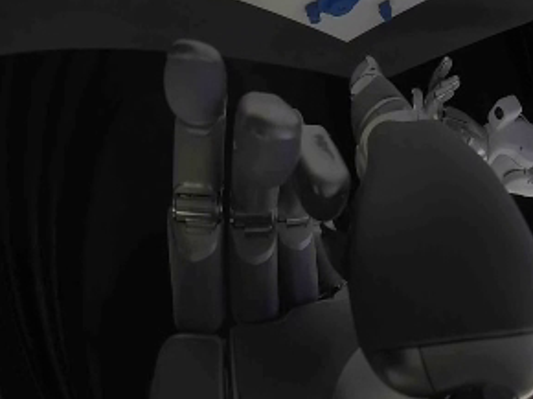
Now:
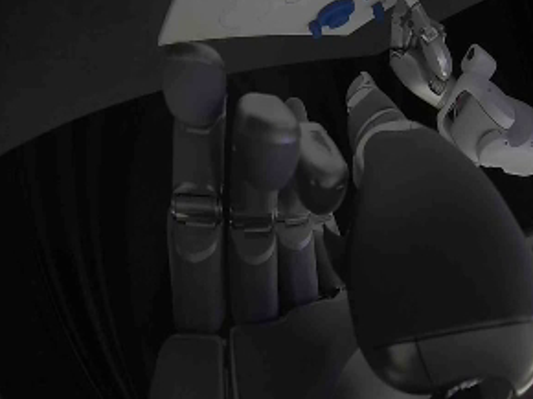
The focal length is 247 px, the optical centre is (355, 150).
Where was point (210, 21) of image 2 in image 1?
out of view
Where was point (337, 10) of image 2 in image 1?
out of view
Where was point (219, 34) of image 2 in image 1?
out of view
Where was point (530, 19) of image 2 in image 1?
[530, 69]
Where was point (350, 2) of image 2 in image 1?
out of view
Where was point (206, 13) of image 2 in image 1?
out of view
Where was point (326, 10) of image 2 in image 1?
out of view
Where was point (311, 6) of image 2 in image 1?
out of view
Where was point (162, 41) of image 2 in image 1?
out of view
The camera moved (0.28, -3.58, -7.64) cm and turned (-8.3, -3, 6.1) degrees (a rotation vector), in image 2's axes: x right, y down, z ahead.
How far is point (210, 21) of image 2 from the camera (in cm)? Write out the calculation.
Same point in image 1: out of view, so can't triangulate
Estimated depth ≈ 23.1 cm
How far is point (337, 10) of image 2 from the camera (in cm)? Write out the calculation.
Same point in image 1: out of view, so can't triangulate
Estimated depth ≈ 33.9 cm
